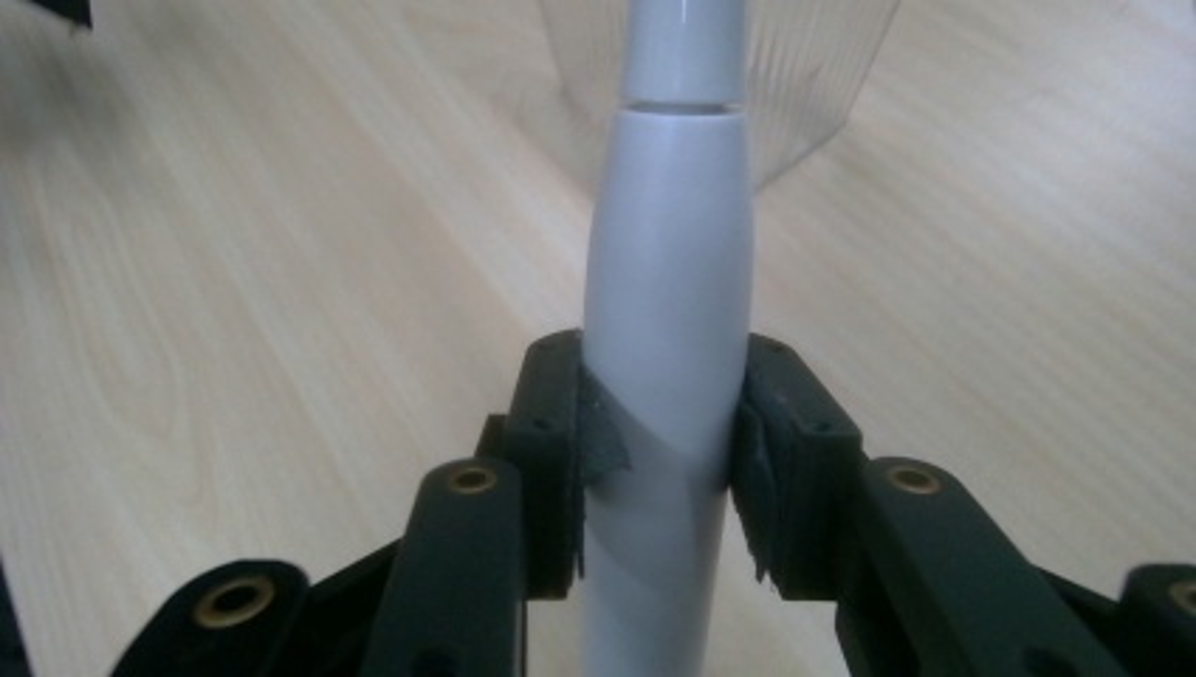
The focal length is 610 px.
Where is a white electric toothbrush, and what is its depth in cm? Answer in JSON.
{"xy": [669, 241], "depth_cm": 7.7}
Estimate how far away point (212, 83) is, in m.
0.292
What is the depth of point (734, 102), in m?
0.078
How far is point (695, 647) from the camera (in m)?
0.109
